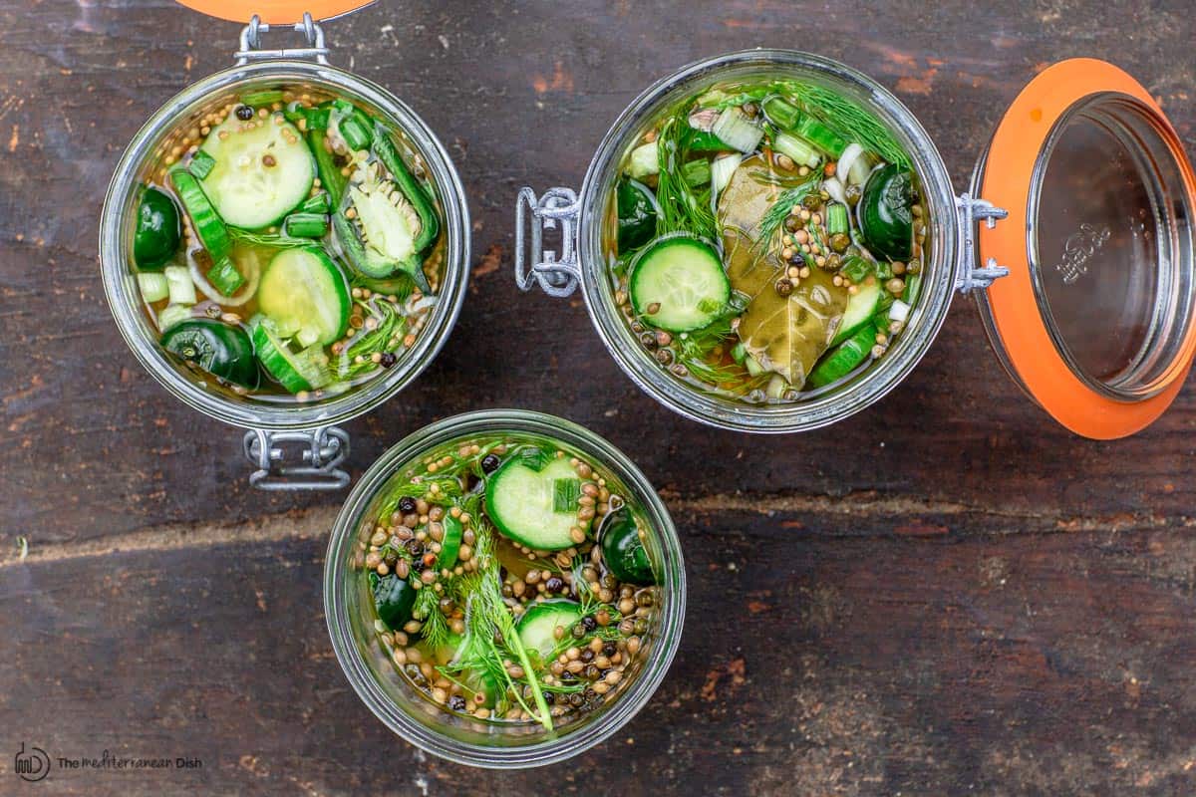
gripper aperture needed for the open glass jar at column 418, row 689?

My estimate is 11cm.

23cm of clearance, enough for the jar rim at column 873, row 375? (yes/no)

yes

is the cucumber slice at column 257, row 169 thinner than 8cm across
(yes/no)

yes

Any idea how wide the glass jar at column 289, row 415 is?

Somewhere near 11cm.

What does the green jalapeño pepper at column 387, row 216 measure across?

The green jalapeño pepper at column 387, row 216: about 3cm.

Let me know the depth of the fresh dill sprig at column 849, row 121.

Its depth is about 36cm.

